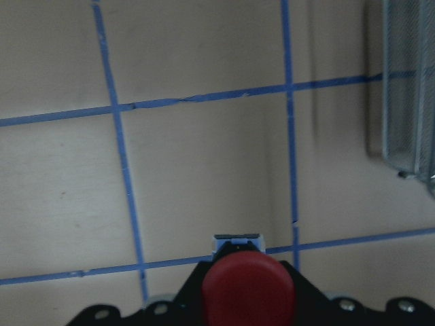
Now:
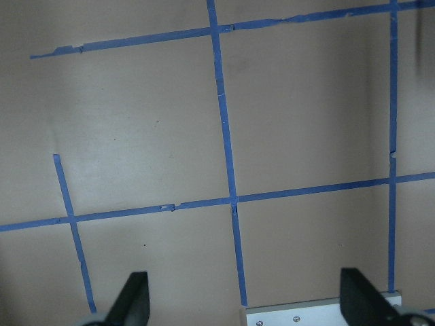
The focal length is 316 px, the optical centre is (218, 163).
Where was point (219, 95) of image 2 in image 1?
[123, 169]
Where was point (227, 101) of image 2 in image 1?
[131, 174]
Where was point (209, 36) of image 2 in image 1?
[110, 114]
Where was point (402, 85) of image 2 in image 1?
[299, 161]
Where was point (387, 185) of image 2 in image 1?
[291, 252]
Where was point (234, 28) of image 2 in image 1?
[134, 106]
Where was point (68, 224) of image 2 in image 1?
out of view
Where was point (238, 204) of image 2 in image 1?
[146, 270]
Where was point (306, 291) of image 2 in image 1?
out of view
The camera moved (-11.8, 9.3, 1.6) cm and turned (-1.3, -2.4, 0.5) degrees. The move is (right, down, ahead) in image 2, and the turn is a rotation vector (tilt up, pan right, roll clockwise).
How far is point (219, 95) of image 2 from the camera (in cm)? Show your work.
Same point in image 1: (123, 169)
Lens distortion: small
With the camera's turn undone = (123, 169) rotated by (1.3, 2.4, -0.5) degrees = (137, 163)
Disparity in x = 137 - 219 = -82 px
Pixels from centre = 137 - 218 = -81 px
Depth = (focal length * move right - pixels from centre * move ahead) / disparity = (316 * (-11.8) - (-81) * 1.6) / (-82) = (-3728.8 - (-129.6)) / (-82) = -3599.2 / (-82) = 43.9 cm
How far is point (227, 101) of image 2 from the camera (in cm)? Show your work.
Same point in image 1: (131, 174)
Lens distortion: small
With the camera's turn undone = (131, 174) rotated by (1.3, 2.4, -0.5) degrees = (145, 167)
Disparity in x = 145 - 227 = -82 px
Pixels from centre = 145 - 218 = -73 px
Depth = (focal length * move right - pixels from centre * move ahead) / disparity = (316 * (-11.8) - (-73) * 1.6) / (-82) = (-3728.8 - (-116.8)) / (-82) = -3612 / (-82) = 44.0 cm
